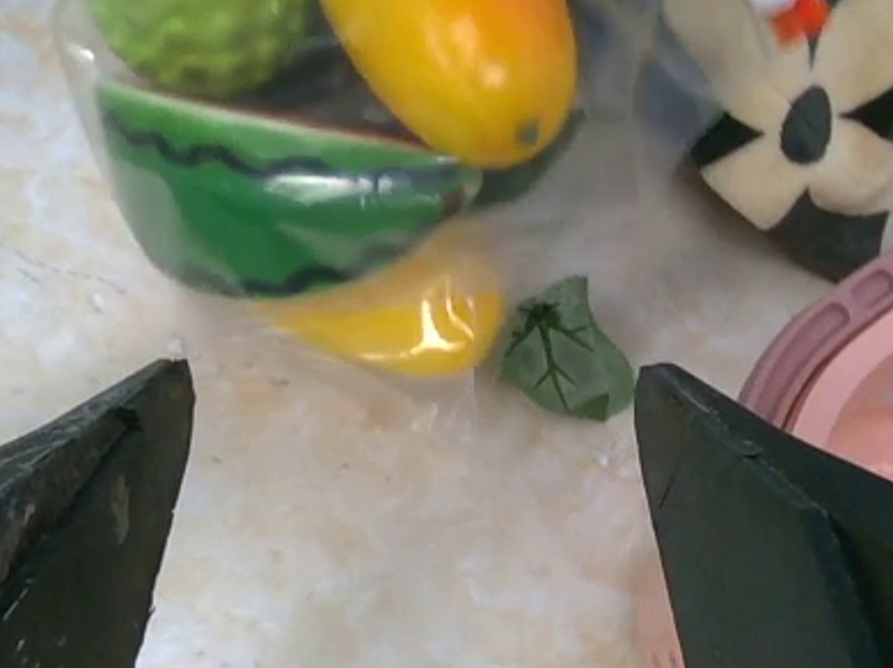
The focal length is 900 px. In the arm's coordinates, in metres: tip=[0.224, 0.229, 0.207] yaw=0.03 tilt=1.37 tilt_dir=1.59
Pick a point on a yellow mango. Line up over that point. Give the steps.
Yellow mango: at (445, 5)
Where the gripper would land: (366, 579)
Error right in the picture ≈ 0.011 m
Error up in the picture ≈ 0.130 m
Picture right, in the arm's axes = (cos(yaw), sin(yaw)) = (cos(0.03), sin(0.03)) = (1.000, 0.030)
Picture up, in the arm's axes = (-sin(yaw), cos(yaw)) = (-0.030, 1.000)
Move = error right × picture right + error up × picture up = 0.011 × (1.000, 0.030) + 0.130 × (-0.030, 1.000) = (0.007, 0.130) m
Goal = tip + move = (0.224, 0.229) + (0.007, 0.130) = (0.231, 0.359) m
Length of the move = √(0.007² + 0.130²) = 0.130 m
Lined up before moving (within 0.02 m)? 0.130 ≥ 0.02, so no
